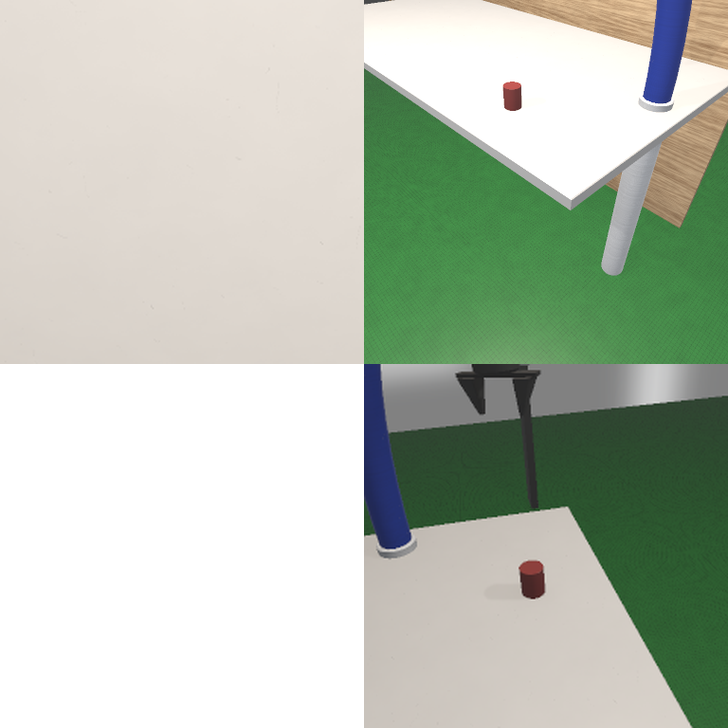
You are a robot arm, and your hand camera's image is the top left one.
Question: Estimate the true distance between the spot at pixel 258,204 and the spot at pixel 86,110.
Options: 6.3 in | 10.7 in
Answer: 6.3 in

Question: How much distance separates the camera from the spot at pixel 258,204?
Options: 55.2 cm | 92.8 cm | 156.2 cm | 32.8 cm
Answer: 55.2 cm

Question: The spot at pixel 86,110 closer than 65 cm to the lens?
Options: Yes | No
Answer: Yes

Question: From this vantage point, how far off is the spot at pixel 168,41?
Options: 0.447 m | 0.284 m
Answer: 0.447 m

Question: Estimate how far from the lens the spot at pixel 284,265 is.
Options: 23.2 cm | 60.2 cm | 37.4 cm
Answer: 60.2 cm

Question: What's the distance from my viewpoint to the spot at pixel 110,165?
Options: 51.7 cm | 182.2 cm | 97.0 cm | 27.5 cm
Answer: 51.7 cm

